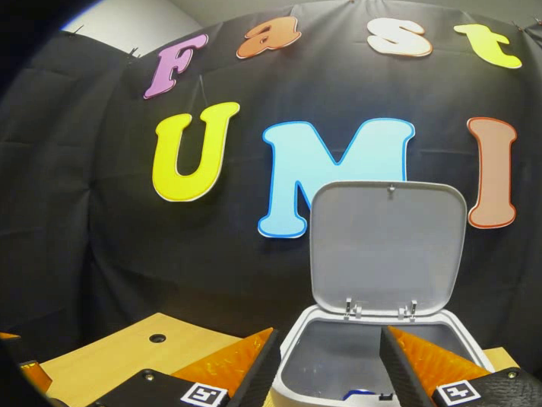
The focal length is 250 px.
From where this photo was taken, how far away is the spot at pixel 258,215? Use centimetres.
It's about 56.2cm away.
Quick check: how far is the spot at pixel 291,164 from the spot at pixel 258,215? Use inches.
I get 6.0in.
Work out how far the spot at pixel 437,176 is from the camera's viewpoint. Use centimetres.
The spot at pixel 437,176 sits about 41.3cm away.
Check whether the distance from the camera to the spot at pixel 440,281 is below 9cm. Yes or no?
no
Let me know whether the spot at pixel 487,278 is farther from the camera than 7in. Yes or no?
yes
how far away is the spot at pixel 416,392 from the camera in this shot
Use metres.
0.053m.
